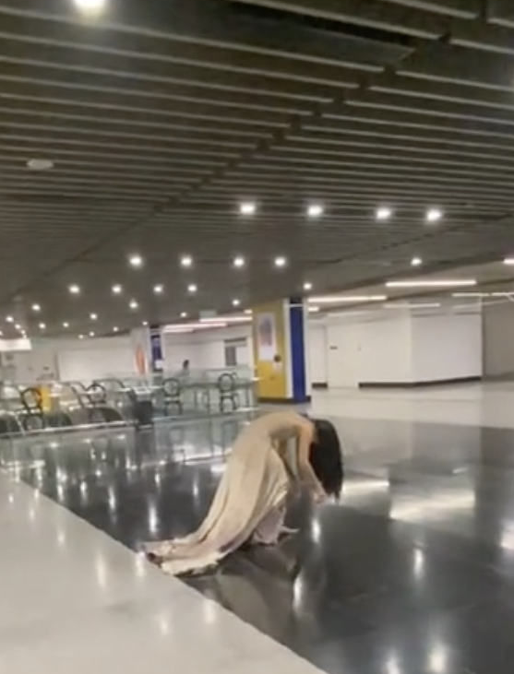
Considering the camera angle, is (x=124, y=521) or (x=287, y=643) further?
(x=124, y=521)

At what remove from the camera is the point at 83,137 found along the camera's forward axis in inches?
222

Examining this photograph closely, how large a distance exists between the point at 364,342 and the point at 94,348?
55.5 feet

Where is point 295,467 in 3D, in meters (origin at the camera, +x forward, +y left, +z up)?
(5.01, -0.29, -1.00)

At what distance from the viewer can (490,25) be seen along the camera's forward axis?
171 inches

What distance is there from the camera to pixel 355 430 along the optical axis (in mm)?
12949

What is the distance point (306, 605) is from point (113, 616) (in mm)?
1122

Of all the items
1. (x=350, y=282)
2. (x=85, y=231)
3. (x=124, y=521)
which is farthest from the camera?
(x=350, y=282)

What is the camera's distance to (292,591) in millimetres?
4038

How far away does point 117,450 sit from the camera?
1143 centimetres

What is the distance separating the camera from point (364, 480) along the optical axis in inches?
305

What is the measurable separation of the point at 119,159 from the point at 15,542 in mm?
3541

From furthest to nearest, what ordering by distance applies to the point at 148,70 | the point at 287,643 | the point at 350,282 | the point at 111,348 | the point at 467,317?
1. the point at 111,348
2. the point at 467,317
3. the point at 350,282
4. the point at 148,70
5. the point at 287,643

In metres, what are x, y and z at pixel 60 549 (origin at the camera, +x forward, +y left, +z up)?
(5.18, 1.59, -1.72)

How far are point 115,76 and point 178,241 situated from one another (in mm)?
5804

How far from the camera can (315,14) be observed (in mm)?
3983

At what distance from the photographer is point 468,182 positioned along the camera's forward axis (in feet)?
26.2

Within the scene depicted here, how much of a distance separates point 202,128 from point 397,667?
4293 millimetres

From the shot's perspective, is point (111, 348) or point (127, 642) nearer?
point (127, 642)

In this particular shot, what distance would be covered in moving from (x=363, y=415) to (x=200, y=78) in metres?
12.1

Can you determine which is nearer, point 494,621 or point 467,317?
point 494,621

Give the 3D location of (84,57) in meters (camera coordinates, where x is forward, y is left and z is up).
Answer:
(4.29, 1.07, 1.72)

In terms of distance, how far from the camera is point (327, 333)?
29059 millimetres
